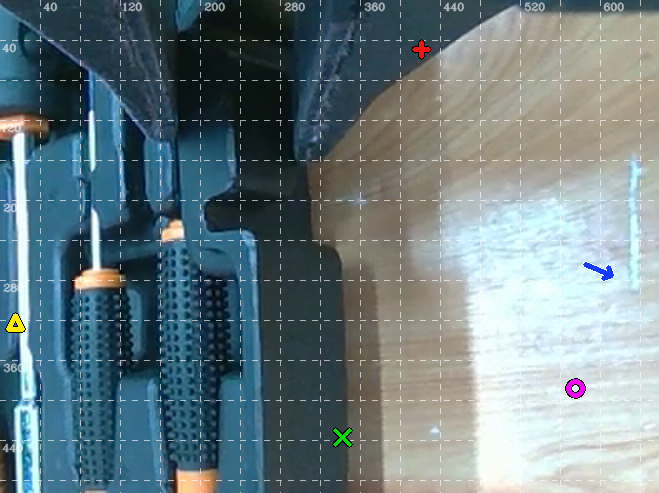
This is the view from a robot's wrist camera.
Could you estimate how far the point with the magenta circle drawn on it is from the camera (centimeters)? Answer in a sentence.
I'd estimate 14.3 cm.
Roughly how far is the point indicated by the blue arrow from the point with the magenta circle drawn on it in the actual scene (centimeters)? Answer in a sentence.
I'd say 2.1 cm.
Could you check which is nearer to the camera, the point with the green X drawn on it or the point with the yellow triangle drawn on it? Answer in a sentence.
The closer one is the point with the green X drawn on it.
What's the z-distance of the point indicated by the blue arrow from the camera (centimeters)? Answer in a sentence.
It's roughly 14.1 cm from the lens.
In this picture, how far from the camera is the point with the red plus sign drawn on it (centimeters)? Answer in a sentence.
The camera is 9.5 cm from the point with the red plus sign drawn on it.
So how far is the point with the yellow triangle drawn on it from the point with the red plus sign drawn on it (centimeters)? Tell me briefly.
Looks like 13.0 cm.
